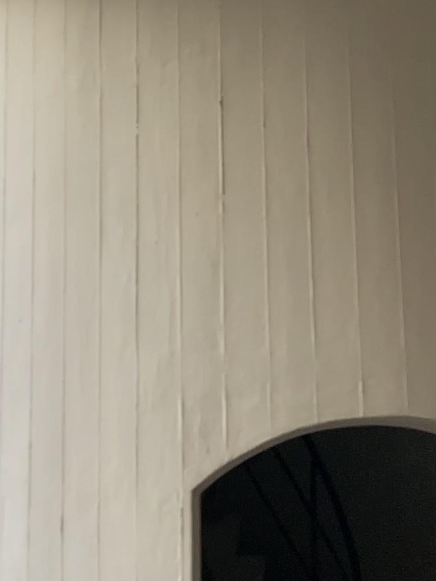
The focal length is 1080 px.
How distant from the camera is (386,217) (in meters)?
3.03

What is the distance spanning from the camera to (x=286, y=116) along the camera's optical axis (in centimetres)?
309

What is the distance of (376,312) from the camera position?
9.69 feet

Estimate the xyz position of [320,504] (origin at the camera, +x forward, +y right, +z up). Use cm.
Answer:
(453, 44, -90)

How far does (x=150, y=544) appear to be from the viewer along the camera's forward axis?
2816mm

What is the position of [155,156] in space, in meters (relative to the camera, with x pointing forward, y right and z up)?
(3.12, -0.18, 0.38)

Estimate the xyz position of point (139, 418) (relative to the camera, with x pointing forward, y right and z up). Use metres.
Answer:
(2.92, -0.21, -0.35)

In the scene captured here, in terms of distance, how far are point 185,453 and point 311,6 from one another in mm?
1322

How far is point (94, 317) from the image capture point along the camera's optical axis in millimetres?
3047

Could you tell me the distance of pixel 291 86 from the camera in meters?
3.12

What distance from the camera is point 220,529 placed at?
15.0ft

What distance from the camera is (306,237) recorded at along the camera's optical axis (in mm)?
2995

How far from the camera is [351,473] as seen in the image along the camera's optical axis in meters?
4.81
